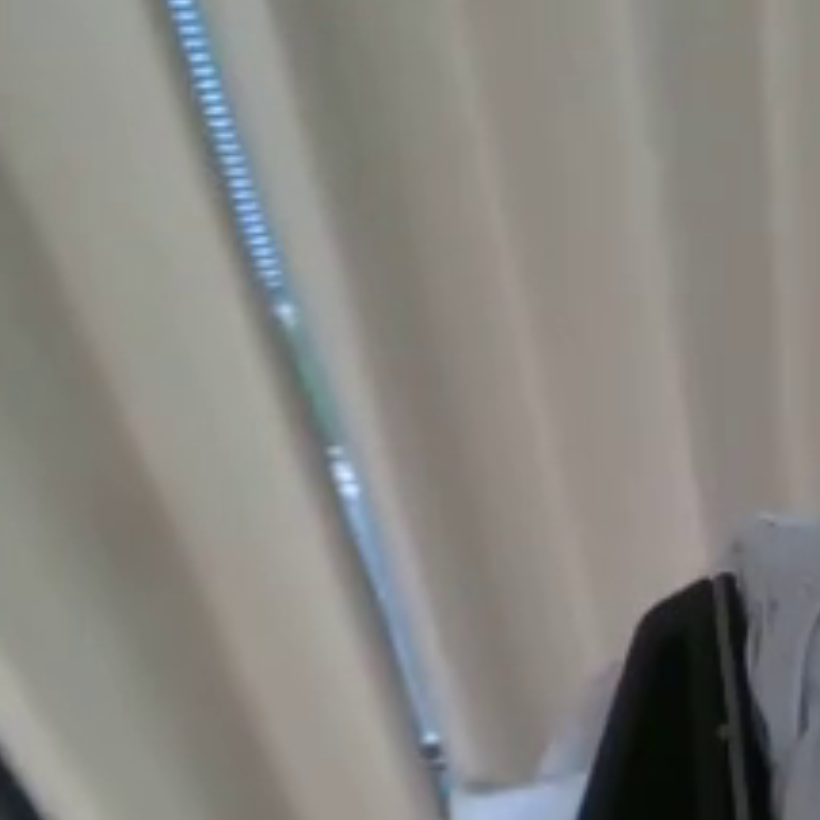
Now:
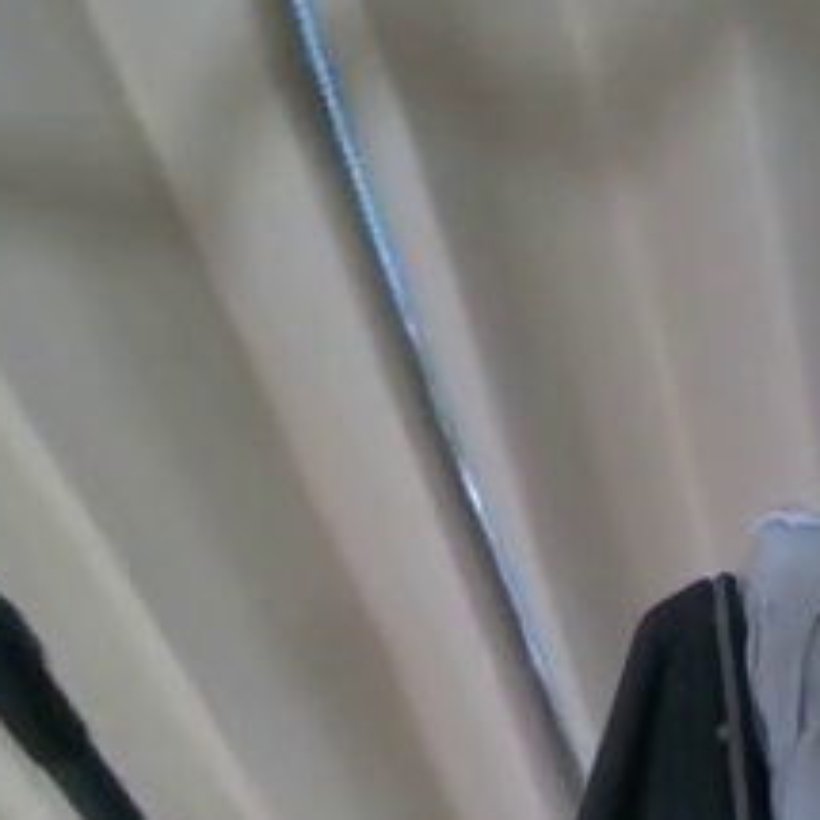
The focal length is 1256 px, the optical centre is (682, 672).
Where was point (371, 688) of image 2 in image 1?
[168, 583]
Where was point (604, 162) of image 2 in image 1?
out of view
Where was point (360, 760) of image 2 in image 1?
[157, 669]
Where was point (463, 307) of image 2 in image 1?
[278, 84]
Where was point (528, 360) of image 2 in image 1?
[347, 163]
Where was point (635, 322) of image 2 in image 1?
[458, 135]
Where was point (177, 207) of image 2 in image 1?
out of view
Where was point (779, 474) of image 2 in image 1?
[613, 308]
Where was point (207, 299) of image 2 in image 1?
out of view
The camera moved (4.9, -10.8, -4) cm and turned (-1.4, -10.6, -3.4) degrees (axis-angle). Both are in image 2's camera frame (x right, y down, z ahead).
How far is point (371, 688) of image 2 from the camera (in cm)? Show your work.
Match in image 1: (168, 583)
Lens distortion: small
With the camera's turn undone = (168, 583) rotated by (1.4, 10.6, 3.4) degrees = (429, 536)
Shift in y = 536 - 688 = -152 px
Pixels from centre = 536 - 672 = -136 px
Depth = (focal length * move down - pixels from centre * move ahead) / shift = (1256 * (-10.8) - (-136) * (-4)) / (-152) = (-13564.8 - 544) / (-152) = -14108.8 / (-152) = 92.8 cm
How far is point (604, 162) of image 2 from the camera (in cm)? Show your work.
Match in image 1: out of view, so can't triangulate
Estimated depth ~ 63.3 cm
